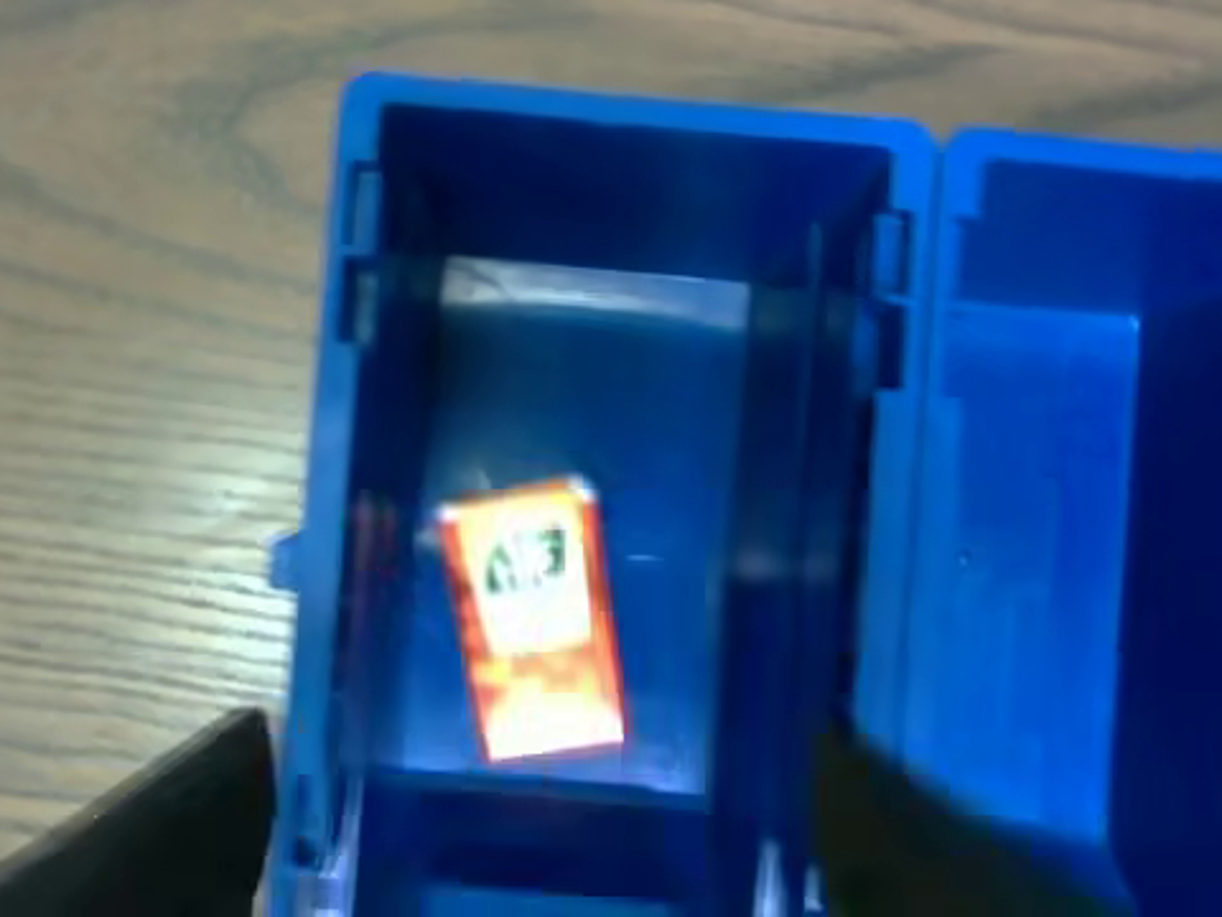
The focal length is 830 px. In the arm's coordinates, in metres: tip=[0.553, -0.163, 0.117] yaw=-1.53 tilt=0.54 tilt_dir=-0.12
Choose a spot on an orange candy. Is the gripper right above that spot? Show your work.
Orange candy: at (538, 655)
Spot straight below the gripper: (513, 651)
Offset right in the image ≈ 0.005 m
Offset up in the image ≈ -0.001 m
Image right, in the arm's axes = (cos(yaw), sin(yaw)) = (cos(-1.53), sin(-1.53)) = (0.041, -0.999)
Image up, in the arm's axes = (-sin(yaw), cos(yaw)) = (0.999, 0.041)
Move = offset right × image right + offset up × image up = 0.005 × (0.041, -0.999) + (-0.001) × (0.999, 0.041) = (-0.001, -0.005) m
Goal = tip + move = (0.553, -0.163) + (-0.001, -0.005) = (0.552, -0.168) m
Distance to move = √((-0.001)² + (-0.005)²) = 0.005 m
Lined up (within 0.02 m)? 0.005 < 0.02, so yes
